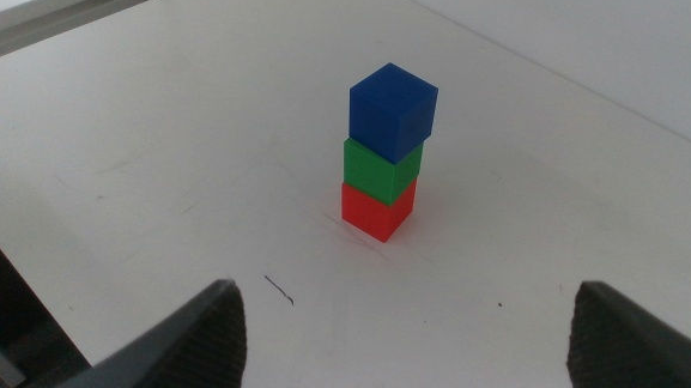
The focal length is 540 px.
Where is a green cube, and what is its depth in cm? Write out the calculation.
Pixel: (377, 177)
Edge pixels: (344, 169), (417, 175)
Apparent span = √((417 - 344)² + (175 - 169)²) = 73 px
Real span ≈ 6.6 cm
Depth = focal length × real span / apparent span = 540 × 6.6 / 73 = 48.8 cm
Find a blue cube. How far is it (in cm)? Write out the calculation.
Pixel: (394, 98)
Edge pixels: (370, 148), (410, 73)
Apparent span = √((410 - 370)² + (148 - 73)²) = 85 px
Real span ≈ 6.8 cm
Depth = focal length × real span / apparent span = 540 × 6.8 / 85 = 43.2 cm
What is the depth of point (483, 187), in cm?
58.1
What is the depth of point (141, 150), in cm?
58.3
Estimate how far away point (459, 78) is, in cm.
71.2
